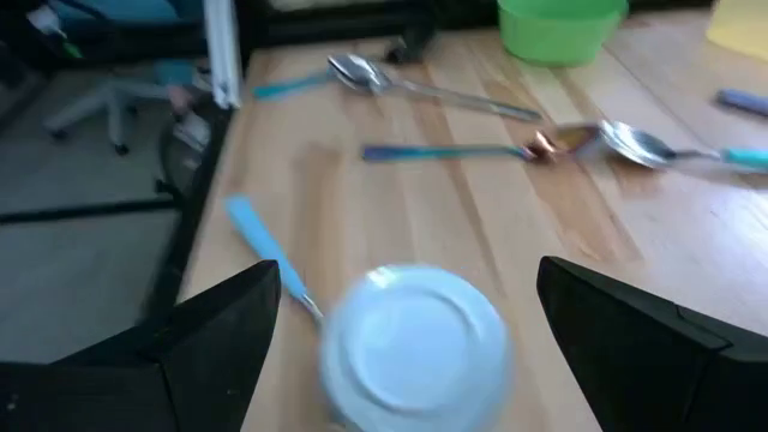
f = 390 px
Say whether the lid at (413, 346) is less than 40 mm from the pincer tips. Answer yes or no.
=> Yes.
